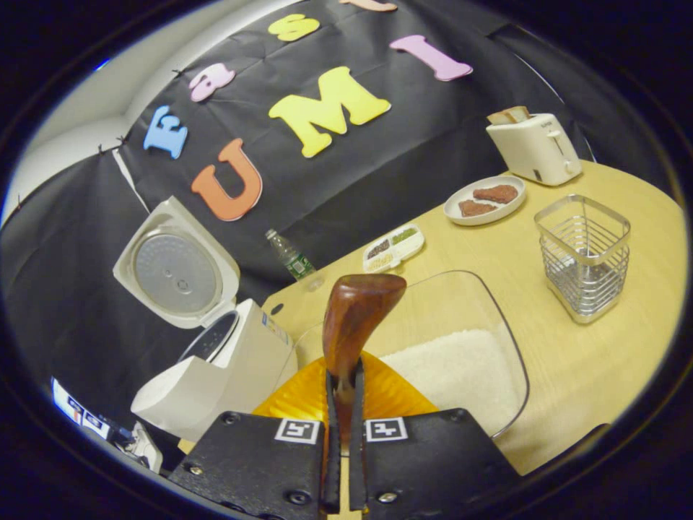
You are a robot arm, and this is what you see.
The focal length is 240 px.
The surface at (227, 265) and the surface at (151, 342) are 70.9 cm apart.
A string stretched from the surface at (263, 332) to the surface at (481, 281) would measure 31.4 cm.
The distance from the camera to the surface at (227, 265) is 33.6 cm.
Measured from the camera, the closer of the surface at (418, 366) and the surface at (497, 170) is the surface at (418, 366).
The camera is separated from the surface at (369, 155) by 65.2 cm.
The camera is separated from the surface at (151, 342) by 58.9 cm.
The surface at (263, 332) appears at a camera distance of 28.2 cm.
